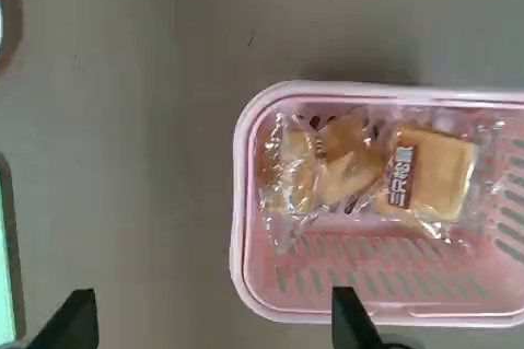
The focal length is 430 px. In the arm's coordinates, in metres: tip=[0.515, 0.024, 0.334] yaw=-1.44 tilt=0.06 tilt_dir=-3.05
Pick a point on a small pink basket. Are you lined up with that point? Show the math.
Small pink basket: at (498, 281)
Spot straight below the gripper: (231, 173)
Offset right in the picture: about 0.246 m
Offset up in the picture: about -0.115 m
Picture right, in the arm's axes = (cos(yaw), sin(yaw)) = (cos(-1.44), sin(-1.44)) = (0.130, -0.991)
Picture up, in the arm's axes = (-sin(yaw), cos(yaw)) = (0.991, 0.130)
Move = offset right * picture right + offset up * picture up = 0.246 * (0.130, -0.991) + (-0.115) * (0.991, 0.130) = (-0.082, -0.259) m
New position = tip + move = (0.515, 0.024) + (-0.082, -0.259) = (0.433, -0.235) m
Distance to move = sqrt((-0.082)^2 + (-0.259)^2) = 0.272 m
Lined up (within 0.02 m)? 0.272 >= 0.02, so no
